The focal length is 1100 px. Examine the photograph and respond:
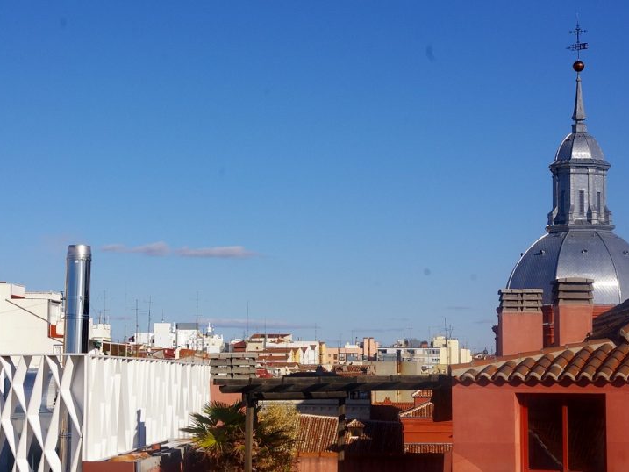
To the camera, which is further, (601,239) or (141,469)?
(601,239)

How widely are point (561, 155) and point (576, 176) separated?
1822 millimetres

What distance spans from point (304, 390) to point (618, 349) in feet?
18.2

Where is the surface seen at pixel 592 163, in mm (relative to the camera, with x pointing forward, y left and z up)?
(73221, -18517, 4819)

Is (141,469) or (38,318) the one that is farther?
(38,318)

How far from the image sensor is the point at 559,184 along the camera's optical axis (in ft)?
245

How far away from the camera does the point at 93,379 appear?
22.1 metres

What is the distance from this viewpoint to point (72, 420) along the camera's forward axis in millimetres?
21539

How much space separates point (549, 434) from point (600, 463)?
80 centimetres

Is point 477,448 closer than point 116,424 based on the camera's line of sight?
Yes

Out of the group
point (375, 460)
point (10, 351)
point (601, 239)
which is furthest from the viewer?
point (601, 239)

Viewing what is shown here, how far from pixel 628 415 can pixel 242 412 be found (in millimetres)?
9905

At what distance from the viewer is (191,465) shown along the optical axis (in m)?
27.3

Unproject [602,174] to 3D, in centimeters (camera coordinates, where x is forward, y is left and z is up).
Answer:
(7404, -1937, 416)

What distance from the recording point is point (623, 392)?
14.6 m

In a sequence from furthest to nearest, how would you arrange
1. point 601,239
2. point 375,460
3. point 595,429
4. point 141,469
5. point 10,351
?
point 601,239 → point 10,351 → point 375,460 → point 141,469 → point 595,429

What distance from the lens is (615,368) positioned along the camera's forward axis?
1471cm

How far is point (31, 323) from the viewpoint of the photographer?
55.4m

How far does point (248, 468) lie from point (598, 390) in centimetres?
694

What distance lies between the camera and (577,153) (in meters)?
73.8

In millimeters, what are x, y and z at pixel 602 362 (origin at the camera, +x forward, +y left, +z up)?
(14987, -3921, -1728)

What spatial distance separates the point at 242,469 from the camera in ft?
70.8

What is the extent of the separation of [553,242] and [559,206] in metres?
3.94
